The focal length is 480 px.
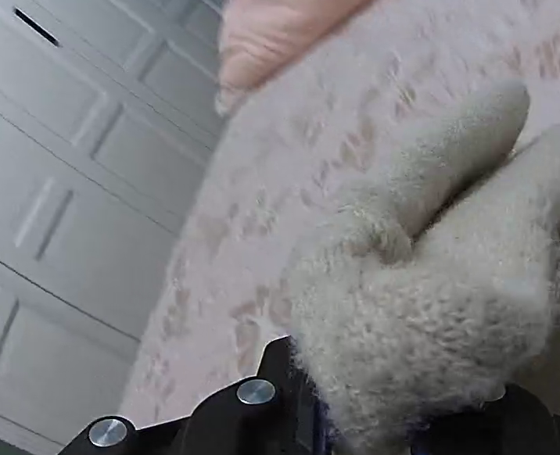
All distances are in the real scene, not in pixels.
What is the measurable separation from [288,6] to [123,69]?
3.170 ft

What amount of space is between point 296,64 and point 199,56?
109.6cm

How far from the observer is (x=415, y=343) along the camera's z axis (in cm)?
7.1

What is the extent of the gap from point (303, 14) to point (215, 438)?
3.193 ft

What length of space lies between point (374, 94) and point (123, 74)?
1.325m

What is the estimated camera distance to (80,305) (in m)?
1.340

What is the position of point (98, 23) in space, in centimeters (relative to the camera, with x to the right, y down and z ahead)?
(-72.6, -75.1, 165.8)

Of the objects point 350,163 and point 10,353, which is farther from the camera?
point 10,353

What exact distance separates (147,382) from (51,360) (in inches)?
26.28

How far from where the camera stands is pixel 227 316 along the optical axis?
2.065ft

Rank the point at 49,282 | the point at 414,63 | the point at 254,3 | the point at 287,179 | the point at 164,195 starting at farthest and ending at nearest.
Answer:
the point at 164,195 > the point at 49,282 > the point at 254,3 > the point at 287,179 > the point at 414,63

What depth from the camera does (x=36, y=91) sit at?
4.661 feet

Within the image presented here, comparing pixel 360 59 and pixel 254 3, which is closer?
pixel 360 59

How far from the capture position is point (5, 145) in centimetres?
130.8

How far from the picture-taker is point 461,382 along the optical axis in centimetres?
7.1

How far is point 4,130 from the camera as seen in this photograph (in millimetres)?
1317

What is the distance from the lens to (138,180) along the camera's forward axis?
5.266ft

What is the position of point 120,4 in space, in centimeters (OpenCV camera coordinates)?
(-68.3, -87.0, 174.6)

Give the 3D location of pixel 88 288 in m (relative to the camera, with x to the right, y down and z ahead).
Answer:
(-0.578, 0.190, 1.373)

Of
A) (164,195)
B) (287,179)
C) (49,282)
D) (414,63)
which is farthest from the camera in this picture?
(164,195)

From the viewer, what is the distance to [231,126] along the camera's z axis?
1.110 meters

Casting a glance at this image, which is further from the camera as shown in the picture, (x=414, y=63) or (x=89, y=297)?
(x=89, y=297)

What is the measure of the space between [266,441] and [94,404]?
1380 millimetres
